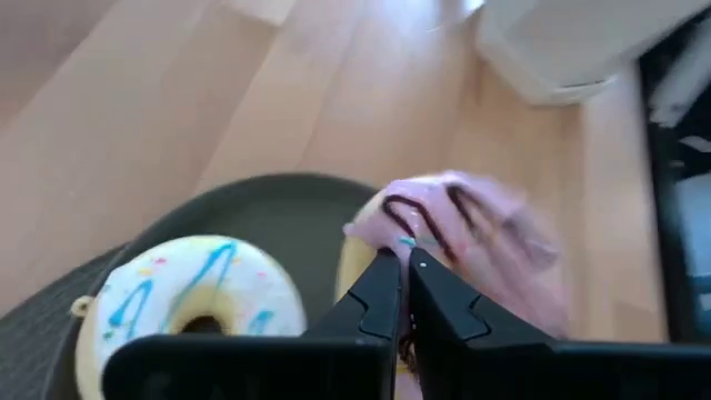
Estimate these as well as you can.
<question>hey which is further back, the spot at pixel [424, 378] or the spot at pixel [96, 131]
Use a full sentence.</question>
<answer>Comparing the spot at pixel [424, 378] with the spot at pixel [96, 131], the object at greater depth is the spot at pixel [96, 131].</answer>
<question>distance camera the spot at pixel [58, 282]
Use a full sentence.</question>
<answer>From the look of it, the spot at pixel [58, 282] is 158 mm from the camera.</answer>
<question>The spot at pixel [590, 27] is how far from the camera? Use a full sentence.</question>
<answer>The spot at pixel [590, 27] has a depth from the camera of 244 mm.</answer>
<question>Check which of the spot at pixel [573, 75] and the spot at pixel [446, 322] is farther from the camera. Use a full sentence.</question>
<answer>Between the spot at pixel [573, 75] and the spot at pixel [446, 322], the object deeper in the scene is the spot at pixel [573, 75].</answer>
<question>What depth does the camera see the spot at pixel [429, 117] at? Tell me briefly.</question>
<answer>The depth of the spot at pixel [429, 117] is 267 mm.</answer>
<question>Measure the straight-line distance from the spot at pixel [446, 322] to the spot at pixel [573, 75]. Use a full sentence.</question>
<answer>Going straight from the spot at pixel [446, 322] to the spot at pixel [573, 75] covers 291 mm.</answer>
